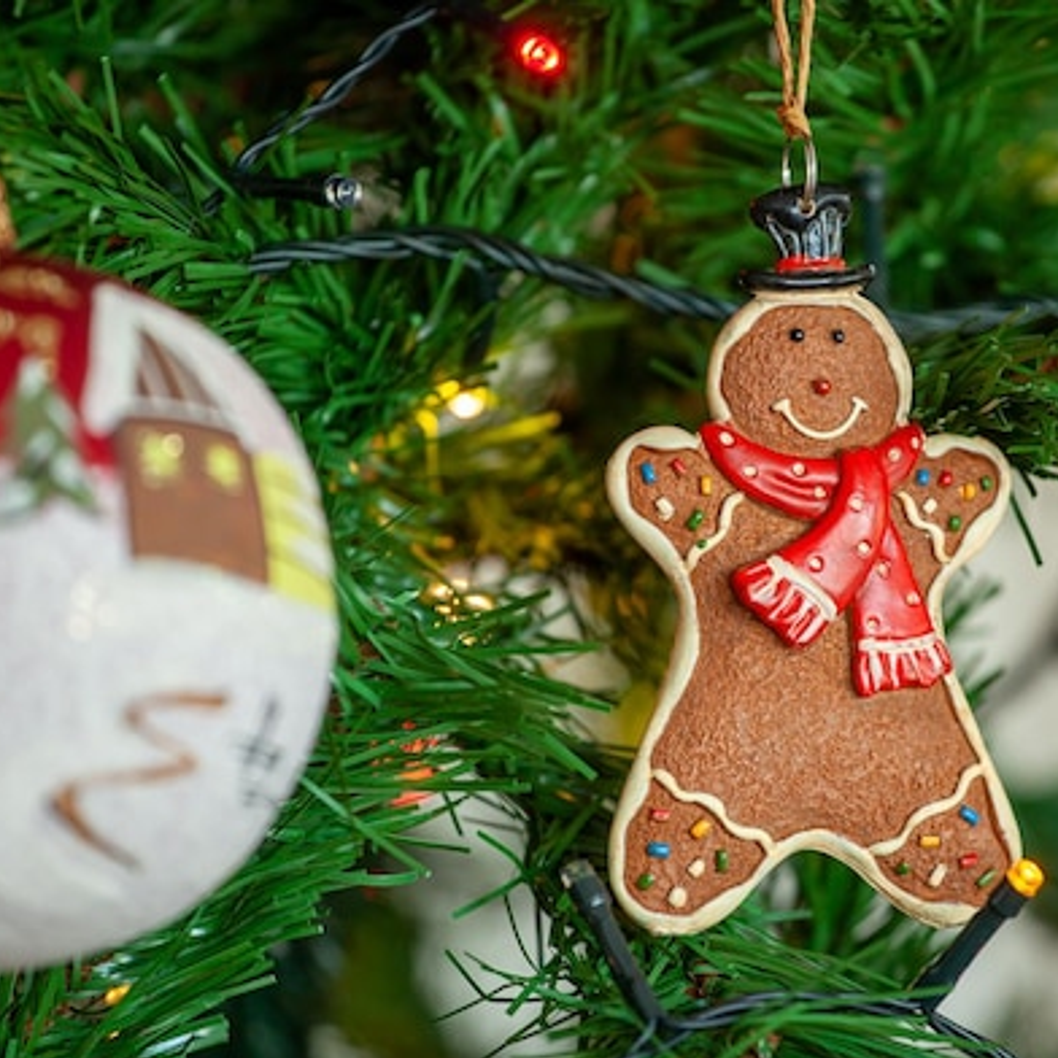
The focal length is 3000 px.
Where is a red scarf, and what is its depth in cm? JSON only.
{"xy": [838, 554], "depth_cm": 41.4}
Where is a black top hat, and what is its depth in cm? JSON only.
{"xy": [805, 241], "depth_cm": 42.3}
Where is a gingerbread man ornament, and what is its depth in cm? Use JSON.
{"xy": [808, 611], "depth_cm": 41.3}
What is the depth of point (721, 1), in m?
0.479
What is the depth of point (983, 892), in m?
0.420
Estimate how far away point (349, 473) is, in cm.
45.3
